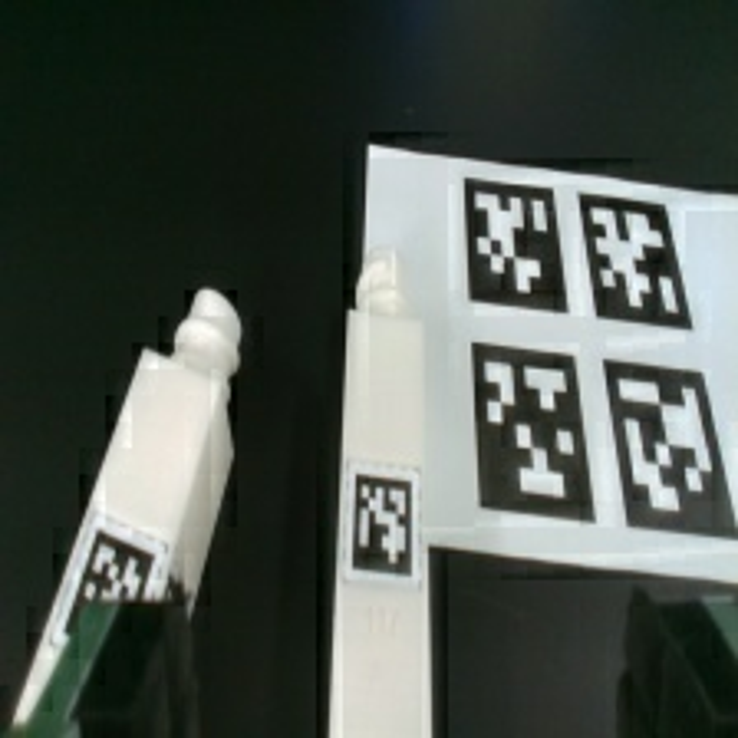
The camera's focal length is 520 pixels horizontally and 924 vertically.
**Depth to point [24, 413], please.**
215 mm.

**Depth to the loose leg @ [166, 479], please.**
177 mm.

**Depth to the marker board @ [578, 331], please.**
250 mm.

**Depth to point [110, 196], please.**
259 mm.

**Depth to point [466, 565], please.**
206 mm.

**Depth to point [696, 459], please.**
230 mm.

